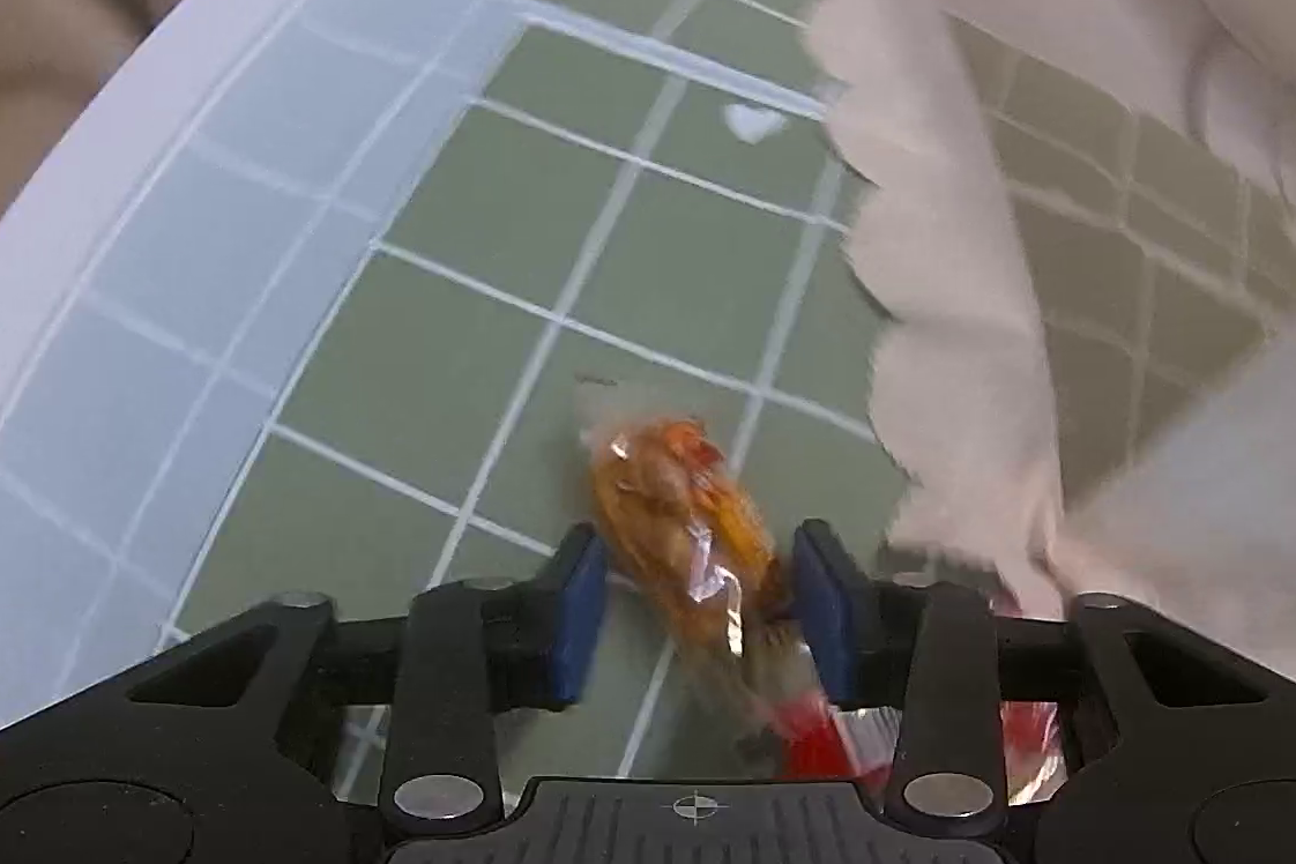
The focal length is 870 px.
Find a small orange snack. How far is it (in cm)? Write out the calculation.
Pixel: (679, 524)
Opposite edges: (615, 422), (742, 622)
Span in pixels = √((742 − 615)² + (622 − 422)²) = 237 px
Real span ≈ 4.6 cm
Distance = focal length × real span / span in pixels = 870 × 4.6 / 237 = 16.9 cm
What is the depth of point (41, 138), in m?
0.53
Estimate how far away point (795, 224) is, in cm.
20.6
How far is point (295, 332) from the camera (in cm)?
17.5
